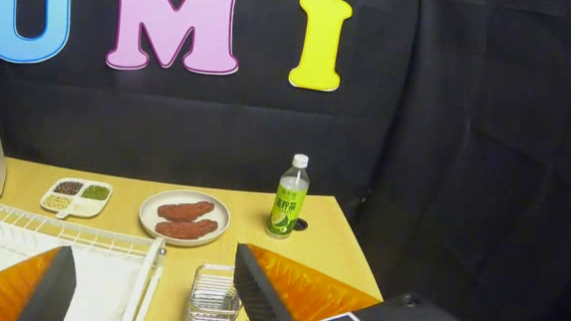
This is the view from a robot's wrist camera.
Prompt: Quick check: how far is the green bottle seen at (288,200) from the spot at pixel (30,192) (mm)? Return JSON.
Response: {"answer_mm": 599}

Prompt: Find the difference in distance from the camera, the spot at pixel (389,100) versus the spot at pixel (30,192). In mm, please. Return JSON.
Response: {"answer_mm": 423}

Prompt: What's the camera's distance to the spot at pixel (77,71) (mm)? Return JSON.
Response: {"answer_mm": 686}

